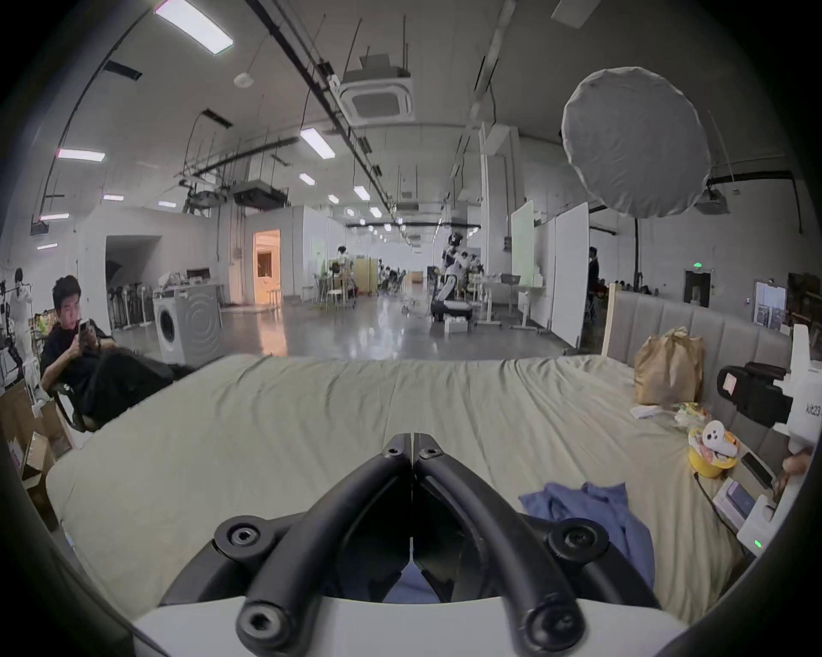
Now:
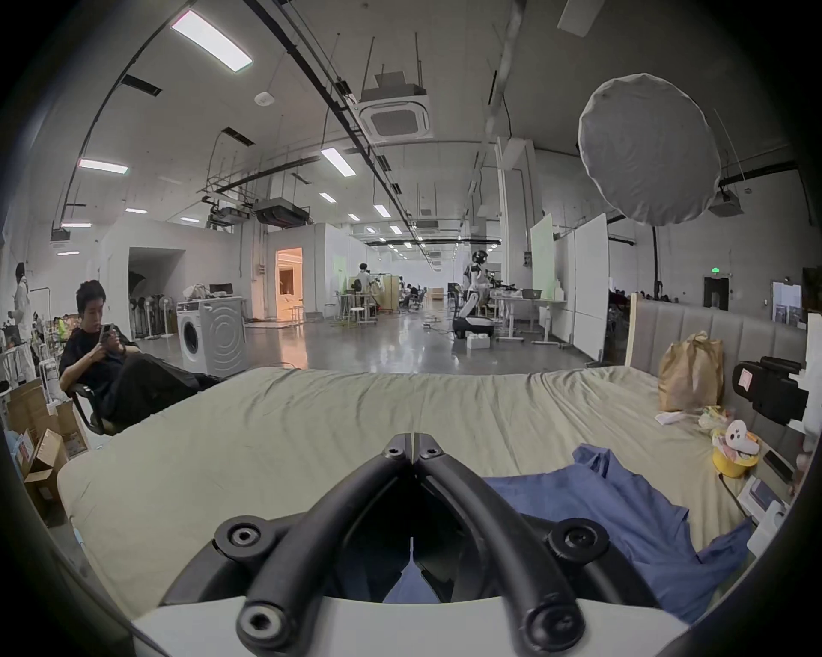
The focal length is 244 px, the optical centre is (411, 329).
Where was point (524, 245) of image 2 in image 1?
[505, 230]
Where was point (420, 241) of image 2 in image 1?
[400, 224]
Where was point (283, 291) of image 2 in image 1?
[261, 274]
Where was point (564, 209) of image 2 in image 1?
[546, 196]
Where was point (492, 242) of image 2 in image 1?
[472, 227]
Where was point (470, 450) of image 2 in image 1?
[438, 440]
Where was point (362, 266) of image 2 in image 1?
[341, 248]
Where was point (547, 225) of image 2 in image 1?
[528, 211]
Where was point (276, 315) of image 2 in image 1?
[254, 299]
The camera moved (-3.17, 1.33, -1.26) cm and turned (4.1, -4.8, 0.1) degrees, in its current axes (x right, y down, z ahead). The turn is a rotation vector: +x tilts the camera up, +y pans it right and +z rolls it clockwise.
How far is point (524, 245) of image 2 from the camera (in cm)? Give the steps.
Match in image 1: (505, 230)
Lens distortion: too large to triangulate
Depth by eye ≈ 529.3 cm
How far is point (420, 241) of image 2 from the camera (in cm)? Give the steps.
Match in image 1: (400, 224)
Lens distortion: small
Without the rotation = (400, 224) rotated by (-4.1, 4.8, -0.1) degrees = (420, 244)
Shift in y = 244 − 241 = 3 px, too small to triangulate
Depth by eye ≈ 703.8 cm
